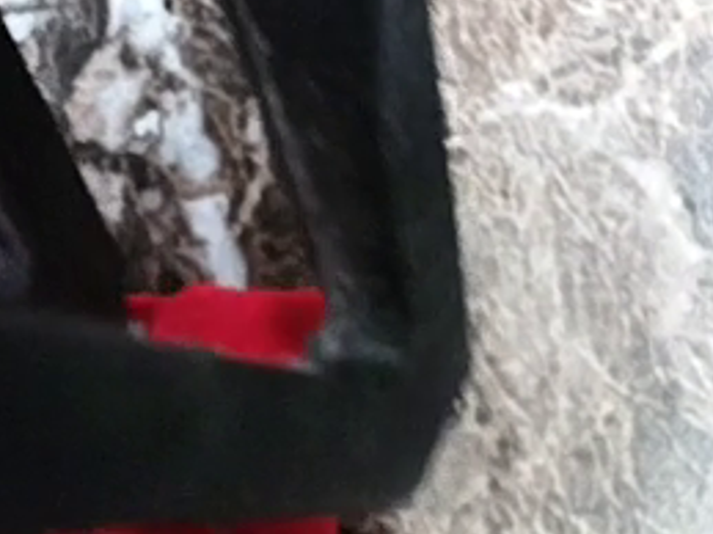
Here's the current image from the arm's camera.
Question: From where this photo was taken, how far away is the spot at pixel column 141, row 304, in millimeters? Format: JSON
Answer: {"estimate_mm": 110}

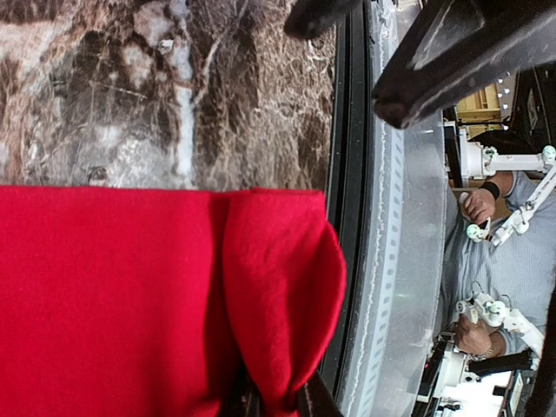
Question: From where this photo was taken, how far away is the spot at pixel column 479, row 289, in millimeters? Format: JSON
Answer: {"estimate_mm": 722}

